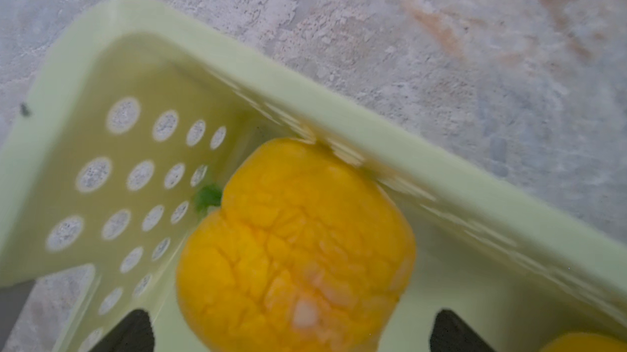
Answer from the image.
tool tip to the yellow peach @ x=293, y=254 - 2.7 cm
